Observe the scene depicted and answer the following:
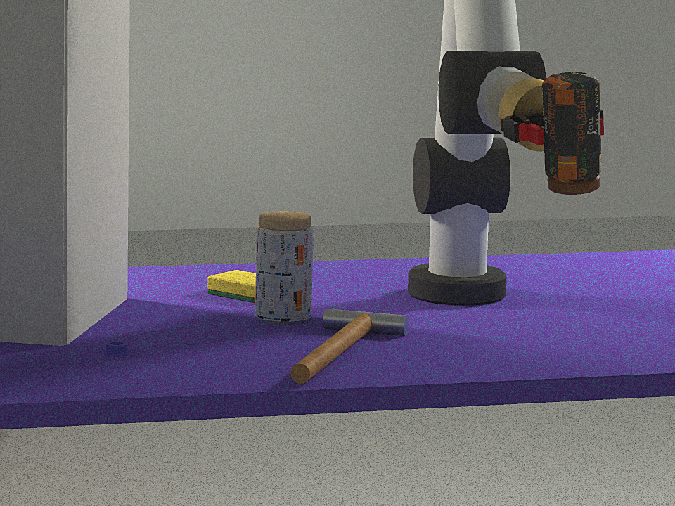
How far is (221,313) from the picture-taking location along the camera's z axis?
10.708 feet

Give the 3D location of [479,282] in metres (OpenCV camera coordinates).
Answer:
(0.198, 0.041, 3.347)

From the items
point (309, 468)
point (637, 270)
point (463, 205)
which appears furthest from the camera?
point (309, 468)

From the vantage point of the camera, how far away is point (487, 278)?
336.2cm

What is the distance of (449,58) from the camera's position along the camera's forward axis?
3.048 meters

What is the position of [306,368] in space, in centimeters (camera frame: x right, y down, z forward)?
(-3.7, 13.9, 288.8)

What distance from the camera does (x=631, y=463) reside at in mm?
5409

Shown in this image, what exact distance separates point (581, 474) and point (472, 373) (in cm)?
240.3

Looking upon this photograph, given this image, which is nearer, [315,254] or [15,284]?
[15,284]

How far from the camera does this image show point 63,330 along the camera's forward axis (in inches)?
120.23

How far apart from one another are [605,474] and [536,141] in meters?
2.572

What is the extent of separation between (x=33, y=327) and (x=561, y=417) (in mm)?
2892

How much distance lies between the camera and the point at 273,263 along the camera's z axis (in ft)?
10.443

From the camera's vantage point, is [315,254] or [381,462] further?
[315,254]

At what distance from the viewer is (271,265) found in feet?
10.447

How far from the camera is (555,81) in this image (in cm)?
282.3

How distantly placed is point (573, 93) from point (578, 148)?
0.222 feet
